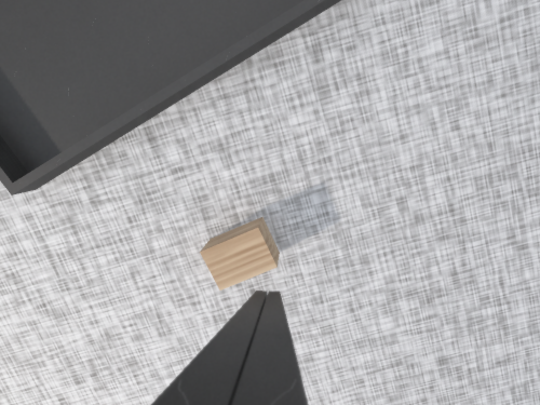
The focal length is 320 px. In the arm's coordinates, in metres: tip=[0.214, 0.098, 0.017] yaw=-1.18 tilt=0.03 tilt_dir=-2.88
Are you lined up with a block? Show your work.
Block: pixel (241, 254)
Going straight down, the gripper lands at: (282, 222)
Gap right in the picture ≈ -0.022 m
Gap up in the picture ≈ -0.012 m
Picture right, in the arm's axes = (cos(yaw), sin(yaw)) = (cos(-1.18), sin(-1.18)) = (0.381, -0.925)
Picture up, in the arm's axes = (-sin(yaw), cos(yaw)) = (0.925, 0.381)
Move = gap right × picture right + gap up × picture up = -0.022 × (0.381, -0.925) + (-0.012) × (0.925, 0.381) = (-0.019, 0.016) m
Target = tip + move = (0.214, 0.098) + (-0.019, 0.016) = (0.195, 0.114) m
Length of the move = √((-0.019)² + 0.016²) = 0.025 m
Lined up (within 0.02 m)? 0.025 ≥ 0.02, so no
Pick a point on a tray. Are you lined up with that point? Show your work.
Tray: pixel (161, 1)
Going straight down, the gripper lands at: (282, 222)
Gap right in the picture ≈ -0.067 m
Gap up in the picture ≈ 0.128 m
Picture right, in the arm's axes = (cos(yaw), sin(yaw)) = (cos(-1.18), sin(-1.18)) = (0.381, -0.925)
Picture up, in the arm's axes = (-sin(yaw), cos(yaw)) = (0.925, 0.381)
Move = gap right × picture right + gap up × picture up = -0.067 × (0.381, -0.925) + 0.128 × (0.925, 0.381) = (0.093, 0.111) m
Target = tip + move = (0.214, 0.098) + (0.093, 0.111) = (0.307, 0.209) m
Length of the move = √(0.093² + 0.111²) = 0.145 m
Lined up (within 0.02 m)? 0.145 ≥ 0.02, so no
